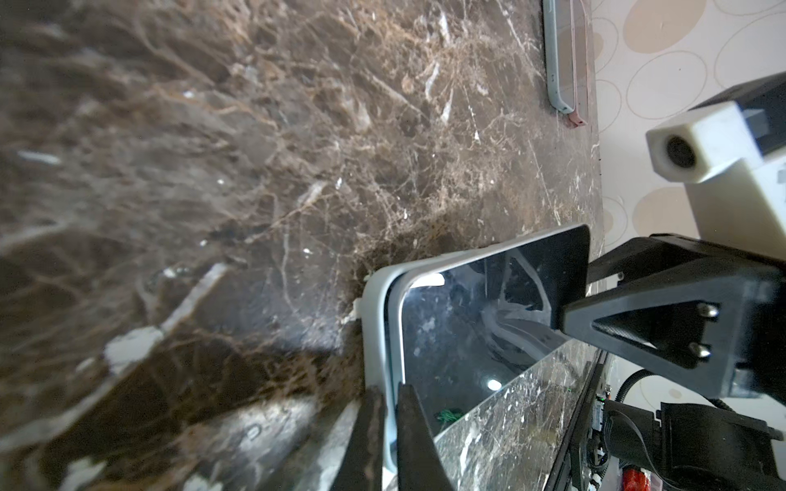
[request] Give the distance from the end effector fingertips to the phone located at (563, 31).
[reply] Approx. 383 mm
